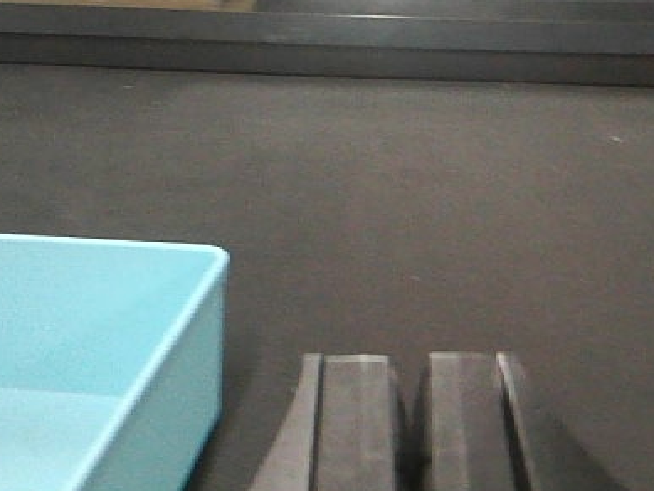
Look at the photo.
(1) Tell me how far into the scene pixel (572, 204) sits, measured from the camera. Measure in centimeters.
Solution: ~69.7 cm
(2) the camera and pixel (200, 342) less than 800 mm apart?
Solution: yes
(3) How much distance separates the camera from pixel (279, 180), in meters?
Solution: ~0.759 m
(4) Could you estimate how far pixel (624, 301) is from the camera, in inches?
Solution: ~22.3 in
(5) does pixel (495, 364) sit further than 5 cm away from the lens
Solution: yes
